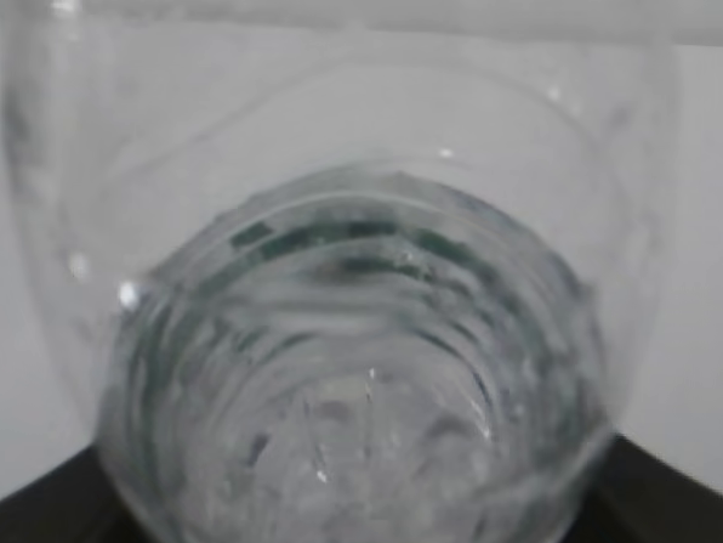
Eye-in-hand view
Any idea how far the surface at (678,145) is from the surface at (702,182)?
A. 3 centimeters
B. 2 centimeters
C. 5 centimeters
A. 3 centimeters
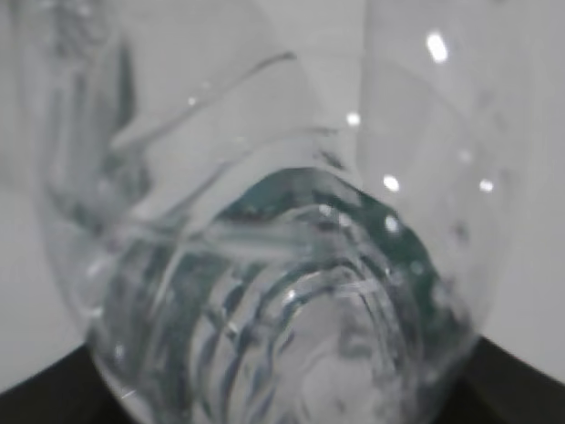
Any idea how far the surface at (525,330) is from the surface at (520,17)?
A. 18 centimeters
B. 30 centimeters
B. 30 centimeters
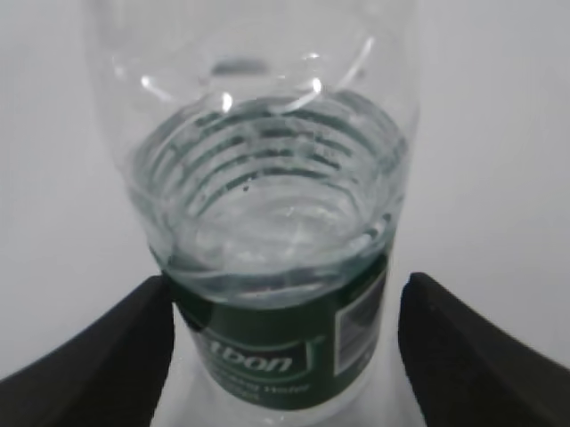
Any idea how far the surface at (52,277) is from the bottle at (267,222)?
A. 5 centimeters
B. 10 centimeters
B. 10 centimeters
